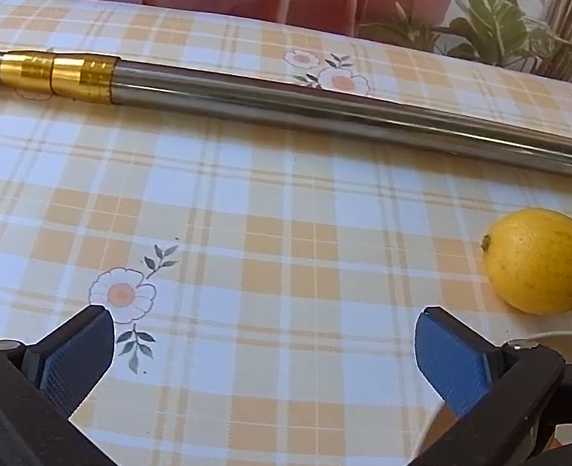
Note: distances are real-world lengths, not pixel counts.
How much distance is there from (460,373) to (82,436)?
0.079 m

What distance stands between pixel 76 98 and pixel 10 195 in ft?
0.282

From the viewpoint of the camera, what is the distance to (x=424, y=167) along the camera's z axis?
35.4 centimetres

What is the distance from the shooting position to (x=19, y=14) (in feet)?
1.329

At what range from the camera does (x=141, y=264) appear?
27.0 cm

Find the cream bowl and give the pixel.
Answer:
[568,341]

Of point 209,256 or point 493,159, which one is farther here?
point 493,159

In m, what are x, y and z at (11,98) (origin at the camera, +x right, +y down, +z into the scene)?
(-0.178, -0.084, 0.330)

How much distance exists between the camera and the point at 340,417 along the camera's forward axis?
9.38 inches

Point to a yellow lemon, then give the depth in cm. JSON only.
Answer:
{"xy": [539, 261], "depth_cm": 25.9}

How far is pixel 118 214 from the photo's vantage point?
287mm

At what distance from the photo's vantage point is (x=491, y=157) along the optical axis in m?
0.356

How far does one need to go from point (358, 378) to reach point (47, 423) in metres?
0.195

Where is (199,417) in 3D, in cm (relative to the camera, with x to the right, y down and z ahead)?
(-3.5, 7.8, 22.7)

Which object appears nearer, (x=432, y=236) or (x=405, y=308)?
(x=405, y=308)

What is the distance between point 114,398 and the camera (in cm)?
22.4

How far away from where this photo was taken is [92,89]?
32.6 cm

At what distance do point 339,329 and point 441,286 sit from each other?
6.6 cm

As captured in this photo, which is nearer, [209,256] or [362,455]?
[362,455]

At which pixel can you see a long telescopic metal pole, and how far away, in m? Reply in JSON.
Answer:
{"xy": [349, 116], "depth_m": 0.341}
